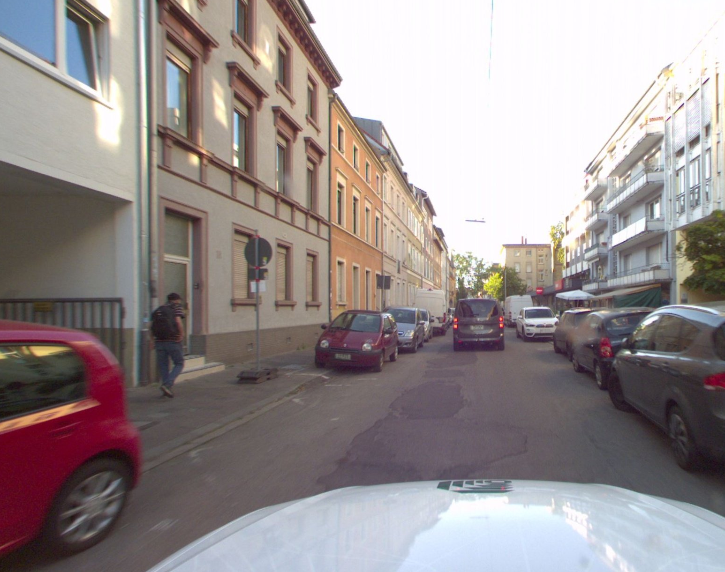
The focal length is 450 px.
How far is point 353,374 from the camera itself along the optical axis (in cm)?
1113

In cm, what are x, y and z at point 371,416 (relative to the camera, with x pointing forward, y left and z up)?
(674, -18, -189)

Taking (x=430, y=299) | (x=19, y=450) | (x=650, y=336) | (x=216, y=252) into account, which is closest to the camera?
(x=19, y=450)

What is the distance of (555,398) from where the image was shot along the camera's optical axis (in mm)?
7084

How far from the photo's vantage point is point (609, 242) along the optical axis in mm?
30311

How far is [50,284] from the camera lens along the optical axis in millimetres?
9746

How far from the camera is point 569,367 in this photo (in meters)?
10.7

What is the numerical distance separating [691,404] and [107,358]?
184 inches

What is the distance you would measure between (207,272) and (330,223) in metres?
8.92

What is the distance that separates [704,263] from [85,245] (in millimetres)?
12972

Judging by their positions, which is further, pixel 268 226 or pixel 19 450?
pixel 268 226

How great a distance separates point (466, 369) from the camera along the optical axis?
10969 millimetres

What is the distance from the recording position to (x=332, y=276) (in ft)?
65.7

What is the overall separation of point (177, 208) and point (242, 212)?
2.66 m

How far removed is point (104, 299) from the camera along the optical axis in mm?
9484

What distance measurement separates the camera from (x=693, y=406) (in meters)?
3.41

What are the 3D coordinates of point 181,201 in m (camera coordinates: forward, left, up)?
(10.69, 3.54, 1.70)

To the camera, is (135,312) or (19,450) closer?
(19,450)

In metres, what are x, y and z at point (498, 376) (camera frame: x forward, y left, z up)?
(9.75, -3.09, -2.01)

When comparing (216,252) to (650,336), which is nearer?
(650,336)

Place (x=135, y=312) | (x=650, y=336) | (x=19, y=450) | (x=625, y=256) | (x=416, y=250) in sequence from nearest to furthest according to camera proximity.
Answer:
(x=19, y=450) → (x=650, y=336) → (x=135, y=312) → (x=625, y=256) → (x=416, y=250)

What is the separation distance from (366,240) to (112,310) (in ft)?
58.1

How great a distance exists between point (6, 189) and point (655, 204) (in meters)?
28.4
